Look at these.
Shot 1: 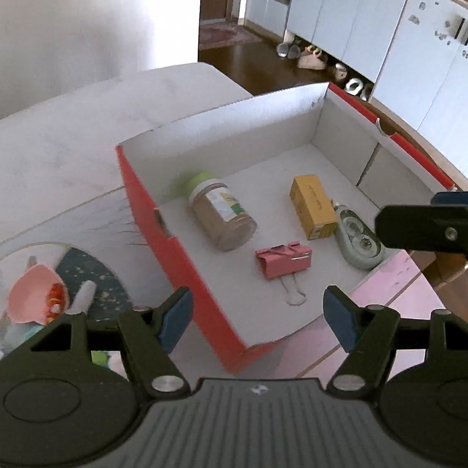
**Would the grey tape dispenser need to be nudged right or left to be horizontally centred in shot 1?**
left

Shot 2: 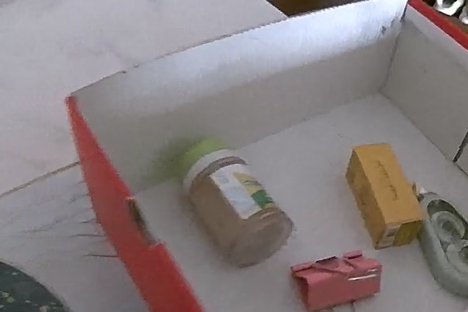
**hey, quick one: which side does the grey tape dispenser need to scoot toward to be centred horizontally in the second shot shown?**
left

